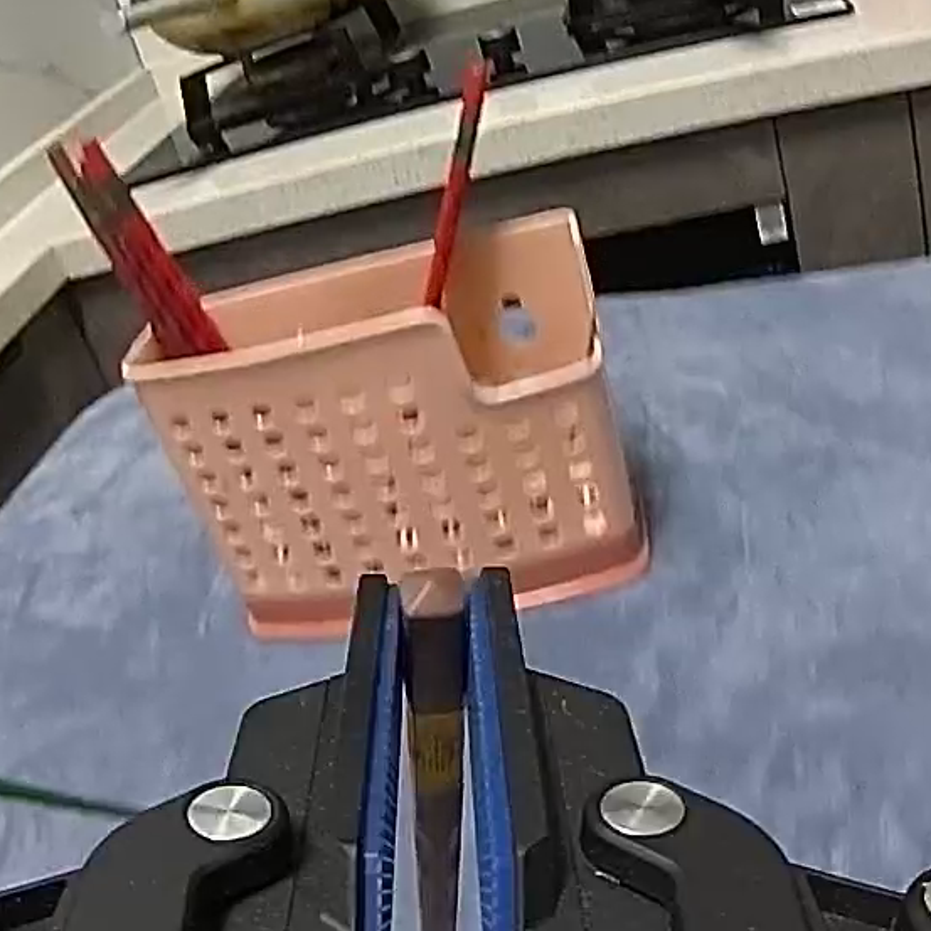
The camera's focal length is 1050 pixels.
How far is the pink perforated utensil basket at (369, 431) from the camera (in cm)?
44.1
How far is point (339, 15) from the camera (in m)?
1.108
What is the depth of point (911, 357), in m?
0.505
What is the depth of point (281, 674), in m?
0.444
